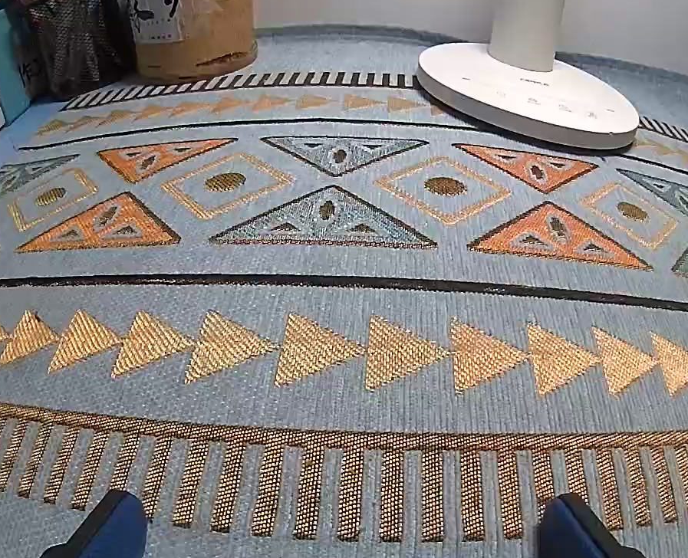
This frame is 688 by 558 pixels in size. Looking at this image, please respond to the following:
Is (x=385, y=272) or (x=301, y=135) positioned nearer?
(x=385, y=272)

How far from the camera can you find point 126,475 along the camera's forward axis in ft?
0.369

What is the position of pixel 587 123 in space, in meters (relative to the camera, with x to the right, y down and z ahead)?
(0.144, -0.100, 0.247)

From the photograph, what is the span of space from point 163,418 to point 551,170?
218 millimetres

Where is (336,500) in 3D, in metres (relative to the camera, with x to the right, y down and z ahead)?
(-0.002, 0.056, 0.110)

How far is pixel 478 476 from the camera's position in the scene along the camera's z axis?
0.115 m

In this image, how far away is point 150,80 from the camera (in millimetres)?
322

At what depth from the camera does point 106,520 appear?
0.273 feet

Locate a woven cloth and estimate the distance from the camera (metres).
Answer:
[345, 340], 0.148 metres

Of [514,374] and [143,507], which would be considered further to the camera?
[514,374]

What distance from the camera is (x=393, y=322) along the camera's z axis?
15.3cm

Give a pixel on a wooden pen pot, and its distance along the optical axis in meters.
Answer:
(192, 3), 0.278 meters

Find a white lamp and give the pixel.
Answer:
[529, 87]

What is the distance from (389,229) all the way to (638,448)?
122 mm

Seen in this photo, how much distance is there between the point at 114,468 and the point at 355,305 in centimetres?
9.3

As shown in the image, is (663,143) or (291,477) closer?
(291,477)

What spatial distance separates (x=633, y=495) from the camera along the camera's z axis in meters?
0.107

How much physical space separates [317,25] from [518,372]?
355 mm

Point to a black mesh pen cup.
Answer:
(77, 34)

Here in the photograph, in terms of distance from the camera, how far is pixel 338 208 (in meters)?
0.199

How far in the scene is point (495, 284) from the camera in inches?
6.58
